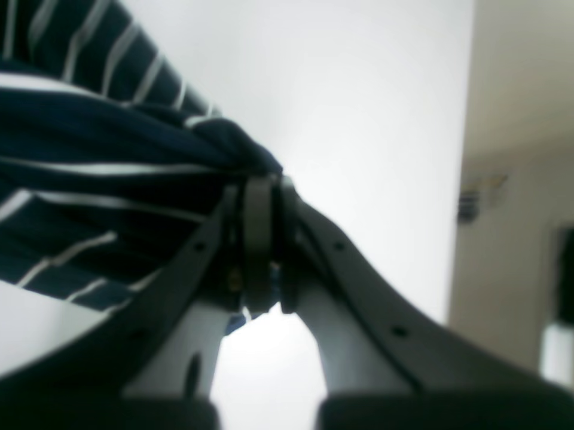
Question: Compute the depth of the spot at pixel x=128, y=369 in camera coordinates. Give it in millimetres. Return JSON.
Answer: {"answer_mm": 49}

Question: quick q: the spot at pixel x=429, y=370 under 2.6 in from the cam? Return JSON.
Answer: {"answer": true}

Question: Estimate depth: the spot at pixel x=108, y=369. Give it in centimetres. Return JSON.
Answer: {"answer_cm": 4.9}

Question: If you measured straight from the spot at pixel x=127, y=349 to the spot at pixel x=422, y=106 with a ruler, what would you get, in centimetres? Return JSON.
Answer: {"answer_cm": 51.9}

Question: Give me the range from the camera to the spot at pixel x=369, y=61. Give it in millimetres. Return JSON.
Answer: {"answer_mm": 439}

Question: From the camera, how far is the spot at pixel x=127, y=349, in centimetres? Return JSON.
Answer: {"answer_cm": 5.3}

